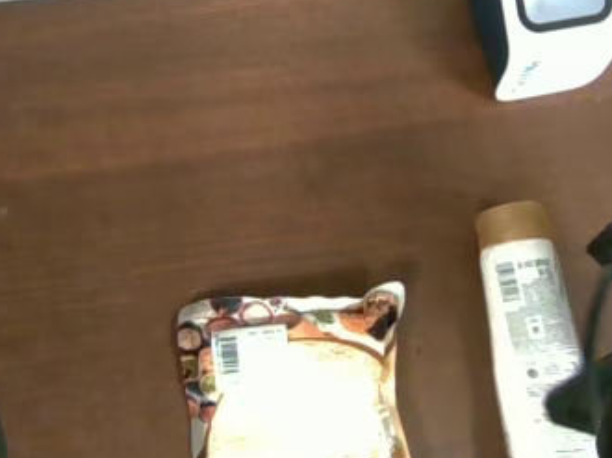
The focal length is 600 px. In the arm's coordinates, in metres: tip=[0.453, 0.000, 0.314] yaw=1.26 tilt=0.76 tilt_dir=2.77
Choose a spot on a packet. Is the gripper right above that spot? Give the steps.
Packet: pixel (297, 444)
Spot straight below the gripper: (277, 400)
Error right in the image ≈ 0.013 m
Error up in the image ≈ -0.026 m
Image right, in the arm's axes = (cos(yaw), sin(yaw)) = (cos(1.26), sin(1.26)) = (0.306, 0.952)
Image up, in the arm's axes = (-sin(yaw), cos(yaw)) = (-0.952, 0.306)
Move = error right · image right + error up · image up = 0.013 · (0.306, 0.952) + (-0.026) · (-0.952, 0.306) = (0.029, 0.004) m
Goal = tip + move = (0.453, 0.000) + (0.029, 0.004) = (0.482, 0.004) m
Distance to move = √(0.029² + 0.004²) = 0.029 m
Lined up (within 0.02 m)? 0.029 ≥ 0.02, so no
